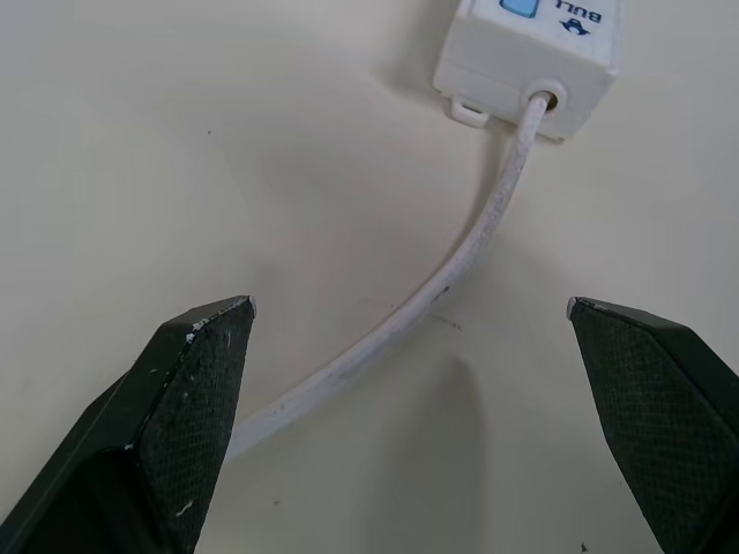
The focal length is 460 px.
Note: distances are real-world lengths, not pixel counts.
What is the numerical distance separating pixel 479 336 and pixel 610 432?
3.9 cm

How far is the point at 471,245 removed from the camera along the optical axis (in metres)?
0.125

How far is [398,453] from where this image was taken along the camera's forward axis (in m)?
0.104

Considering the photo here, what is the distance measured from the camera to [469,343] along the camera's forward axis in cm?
11.6

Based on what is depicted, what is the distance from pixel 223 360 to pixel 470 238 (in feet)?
0.249

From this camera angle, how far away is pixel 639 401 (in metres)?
0.076

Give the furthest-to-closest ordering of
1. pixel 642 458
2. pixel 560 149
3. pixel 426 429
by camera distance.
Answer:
1. pixel 560 149
2. pixel 426 429
3. pixel 642 458

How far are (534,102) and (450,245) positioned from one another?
0.053 metres

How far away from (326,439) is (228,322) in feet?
0.117

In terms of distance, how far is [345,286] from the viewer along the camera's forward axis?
12.0cm

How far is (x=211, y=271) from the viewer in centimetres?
11.6

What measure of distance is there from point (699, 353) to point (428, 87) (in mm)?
128

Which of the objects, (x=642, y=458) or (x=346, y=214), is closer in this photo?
(x=642, y=458)

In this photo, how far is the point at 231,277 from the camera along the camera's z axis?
0.116 metres

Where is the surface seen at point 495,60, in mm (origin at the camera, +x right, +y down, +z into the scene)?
(38, -66, 136)

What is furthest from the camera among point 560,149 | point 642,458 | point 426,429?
point 560,149

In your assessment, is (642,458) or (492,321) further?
(492,321)

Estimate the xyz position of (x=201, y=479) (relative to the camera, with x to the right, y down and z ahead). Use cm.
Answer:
(-2.7, 3.2, 7.1)

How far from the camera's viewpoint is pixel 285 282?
0.118 metres

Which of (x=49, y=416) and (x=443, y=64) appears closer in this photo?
(x=49, y=416)

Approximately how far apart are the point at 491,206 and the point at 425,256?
2.5 centimetres

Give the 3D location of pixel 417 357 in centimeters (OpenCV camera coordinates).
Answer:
(1.2, 2.0, 11.5)

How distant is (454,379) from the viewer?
0.373ft
